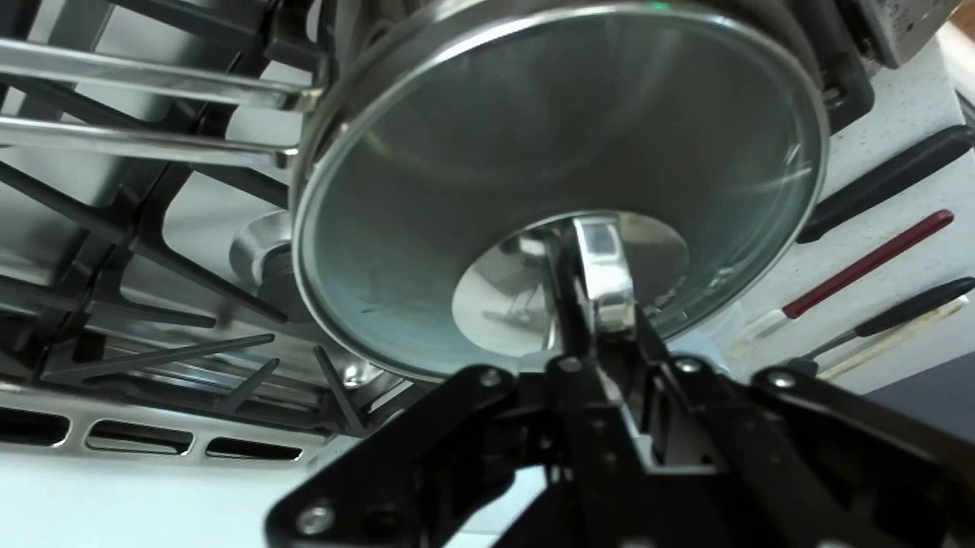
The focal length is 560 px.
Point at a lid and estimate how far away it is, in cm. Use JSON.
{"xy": [600, 107], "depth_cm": 14.7}
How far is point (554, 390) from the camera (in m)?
0.12
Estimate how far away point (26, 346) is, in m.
0.39
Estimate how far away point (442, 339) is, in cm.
20.6
